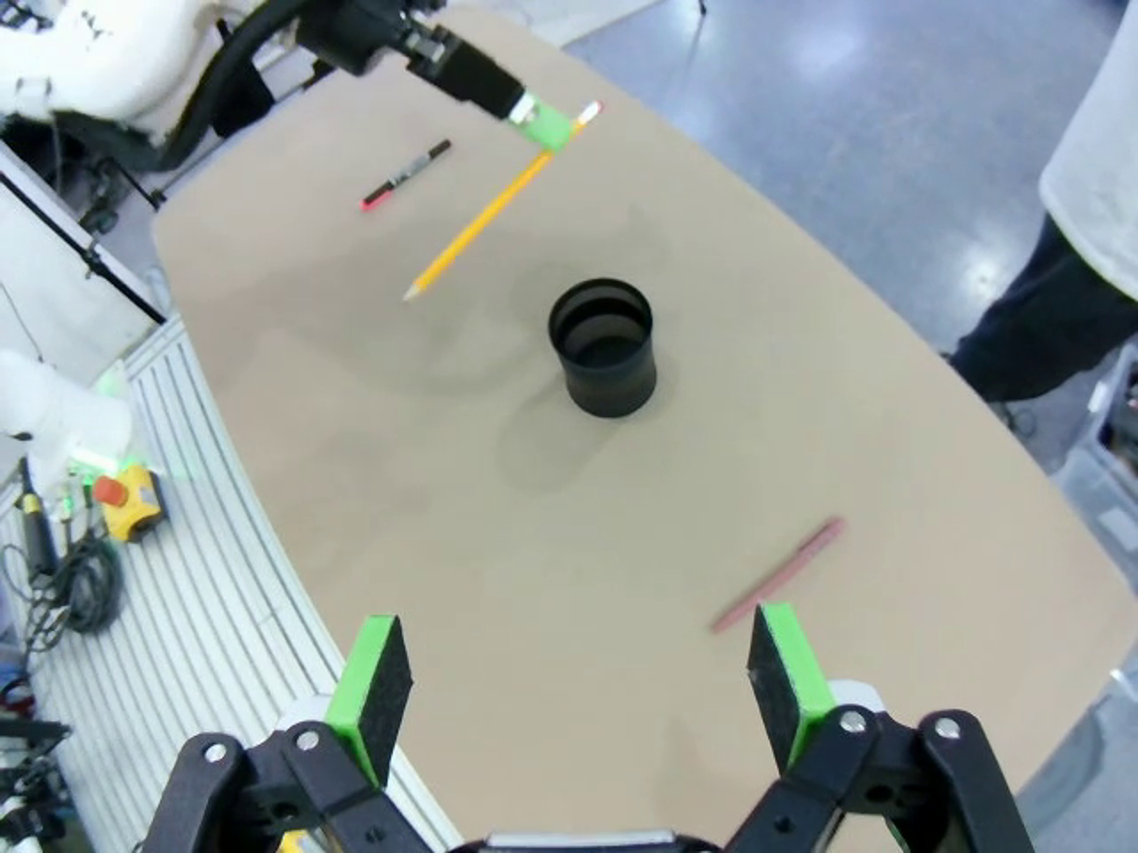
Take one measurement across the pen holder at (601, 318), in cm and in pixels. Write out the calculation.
Actual size ≈ 11.6 cm
Opposite edges: (597, 279), (607, 415)
Size in pixels = √((607 − 597)² + (415 − 279)²) = 136 px
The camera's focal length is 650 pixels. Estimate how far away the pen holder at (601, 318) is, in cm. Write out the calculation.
Depth = focal length × actual size / size in pixels = 650 × 11.6 / 136 = 55.4 cm
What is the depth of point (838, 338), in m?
0.56
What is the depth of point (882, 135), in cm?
176.9
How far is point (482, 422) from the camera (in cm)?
58.9
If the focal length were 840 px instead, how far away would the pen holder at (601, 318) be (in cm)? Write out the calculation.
Depth = focal length × actual size / size in pixels = 840 × 11.6 / 136 = 71.6 cm
